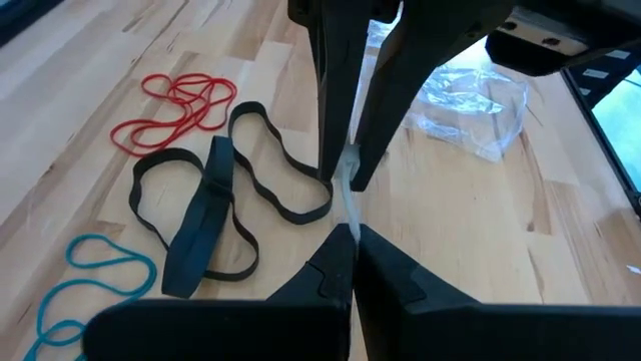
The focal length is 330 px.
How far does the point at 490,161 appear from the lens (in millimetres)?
360

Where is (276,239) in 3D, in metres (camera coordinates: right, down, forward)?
(-0.039, 0.046, 0.273)

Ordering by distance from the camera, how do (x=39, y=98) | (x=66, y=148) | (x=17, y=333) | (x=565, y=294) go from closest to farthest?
(x=17, y=333), (x=565, y=294), (x=66, y=148), (x=39, y=98)

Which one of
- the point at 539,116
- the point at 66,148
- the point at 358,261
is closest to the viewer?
the point at 358,261

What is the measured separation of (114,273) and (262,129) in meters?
0.186

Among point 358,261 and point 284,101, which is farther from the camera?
point 284,101

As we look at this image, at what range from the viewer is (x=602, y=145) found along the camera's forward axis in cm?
40.3

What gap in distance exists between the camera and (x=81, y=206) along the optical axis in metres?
0.268

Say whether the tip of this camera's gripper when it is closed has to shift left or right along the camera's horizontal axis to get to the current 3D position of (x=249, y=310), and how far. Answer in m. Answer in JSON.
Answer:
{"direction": "left", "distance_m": 0.018}

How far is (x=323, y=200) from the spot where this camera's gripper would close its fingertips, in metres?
0.193

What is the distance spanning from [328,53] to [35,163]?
31.3cm

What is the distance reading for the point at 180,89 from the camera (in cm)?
36.5

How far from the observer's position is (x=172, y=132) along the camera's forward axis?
1.068ft

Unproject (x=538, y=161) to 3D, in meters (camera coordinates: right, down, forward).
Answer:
(0.247, -0.025, 0.370)

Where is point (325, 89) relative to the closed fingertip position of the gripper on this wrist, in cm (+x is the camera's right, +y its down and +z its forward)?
(-1.0, -5.2, 0.4)

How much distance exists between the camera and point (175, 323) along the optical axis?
0.034 meters

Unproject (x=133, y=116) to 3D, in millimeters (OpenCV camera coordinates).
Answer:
(-196, -69, 332)

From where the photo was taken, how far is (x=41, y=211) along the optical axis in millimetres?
261

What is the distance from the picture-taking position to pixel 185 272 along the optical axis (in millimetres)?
230

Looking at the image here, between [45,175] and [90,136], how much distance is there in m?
0.052

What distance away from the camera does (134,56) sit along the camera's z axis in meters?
0.390

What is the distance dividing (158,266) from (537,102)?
496 millimetres

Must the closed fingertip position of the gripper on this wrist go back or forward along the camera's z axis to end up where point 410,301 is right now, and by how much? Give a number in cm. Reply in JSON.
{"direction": "back", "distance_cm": 5.1}

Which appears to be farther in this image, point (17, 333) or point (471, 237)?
point (471, 237)

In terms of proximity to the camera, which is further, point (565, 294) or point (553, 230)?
point (553, 230)

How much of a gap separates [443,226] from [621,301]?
16.1 cm

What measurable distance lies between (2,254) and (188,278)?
14.3 cm
